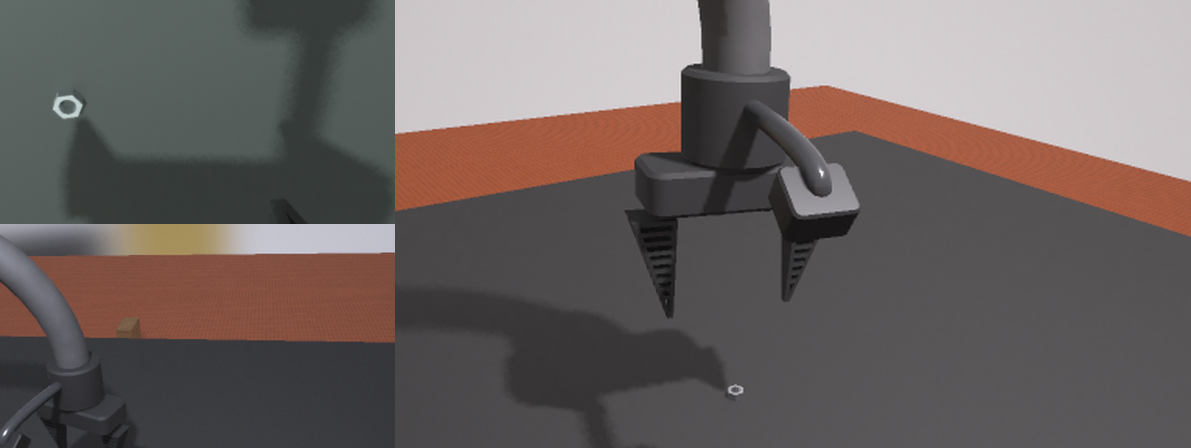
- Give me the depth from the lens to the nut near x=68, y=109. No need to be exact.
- 28 cm
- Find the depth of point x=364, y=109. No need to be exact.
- 30 cm
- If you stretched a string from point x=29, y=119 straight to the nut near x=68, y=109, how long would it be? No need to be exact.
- 2 cm
